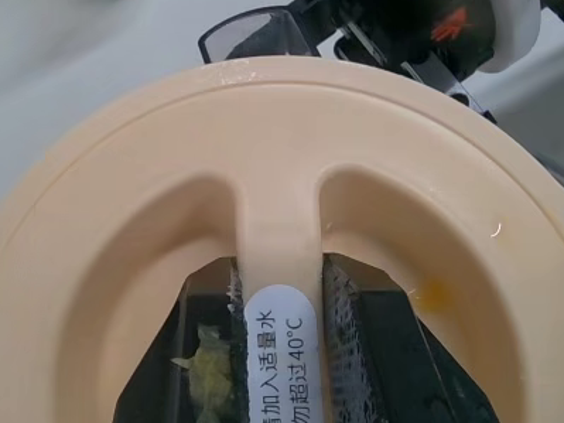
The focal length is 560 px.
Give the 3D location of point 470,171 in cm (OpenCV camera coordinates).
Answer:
(3.4, -0.7, 10.7)

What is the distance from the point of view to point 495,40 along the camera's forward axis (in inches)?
7.06

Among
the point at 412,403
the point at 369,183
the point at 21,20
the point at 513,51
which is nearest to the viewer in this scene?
the point at 412,403

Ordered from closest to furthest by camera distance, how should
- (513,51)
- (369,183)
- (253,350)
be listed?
1. (253,350)
2. (369,183)
3. (513,51)

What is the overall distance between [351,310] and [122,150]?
2.22 inches

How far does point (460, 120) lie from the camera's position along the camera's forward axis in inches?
4.38

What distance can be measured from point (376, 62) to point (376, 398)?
150mm

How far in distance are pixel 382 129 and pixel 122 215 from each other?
2.06 inches

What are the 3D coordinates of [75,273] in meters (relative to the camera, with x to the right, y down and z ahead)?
(-0.038, 0.011, 0.098)

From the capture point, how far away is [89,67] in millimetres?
354

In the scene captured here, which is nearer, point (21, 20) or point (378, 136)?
point (378, 136)

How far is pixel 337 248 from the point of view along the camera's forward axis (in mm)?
118

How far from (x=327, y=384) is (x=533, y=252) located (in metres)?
0.04

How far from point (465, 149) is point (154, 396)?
74 millimetres

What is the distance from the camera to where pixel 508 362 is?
0.314 feet

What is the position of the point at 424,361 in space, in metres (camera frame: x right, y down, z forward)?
(0.017, 0.018, 0.068)

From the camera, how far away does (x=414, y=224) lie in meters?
0.11

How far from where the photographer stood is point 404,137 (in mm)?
109

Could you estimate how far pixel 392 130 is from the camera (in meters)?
0.11

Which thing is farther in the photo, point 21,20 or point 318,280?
point 21,20

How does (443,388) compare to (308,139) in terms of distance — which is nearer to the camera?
(443,388)

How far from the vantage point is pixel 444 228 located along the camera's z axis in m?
0.10

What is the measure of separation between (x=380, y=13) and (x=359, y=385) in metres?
0.15
